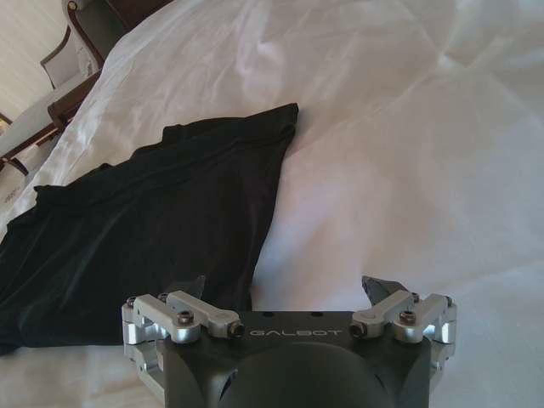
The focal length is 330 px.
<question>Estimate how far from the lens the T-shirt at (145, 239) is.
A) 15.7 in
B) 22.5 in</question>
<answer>A) 15.7 in</answer>
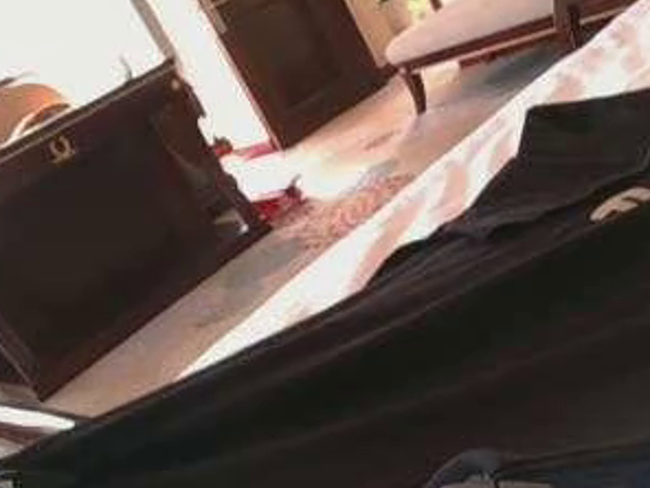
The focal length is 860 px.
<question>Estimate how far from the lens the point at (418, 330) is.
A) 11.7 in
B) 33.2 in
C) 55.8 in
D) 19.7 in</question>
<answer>D) 19.7 in</answer>
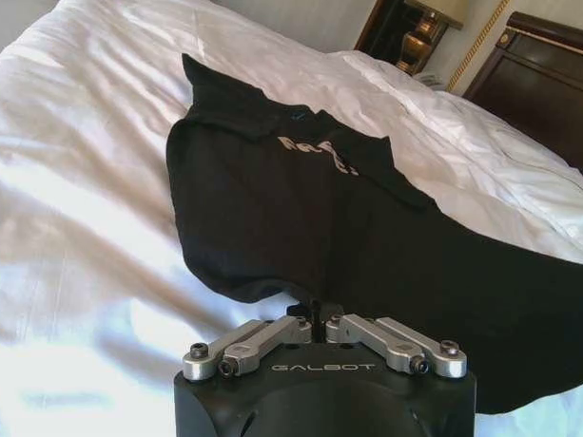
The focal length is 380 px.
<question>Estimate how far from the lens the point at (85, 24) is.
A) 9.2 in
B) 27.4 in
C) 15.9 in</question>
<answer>B) 27.4 in</answer>
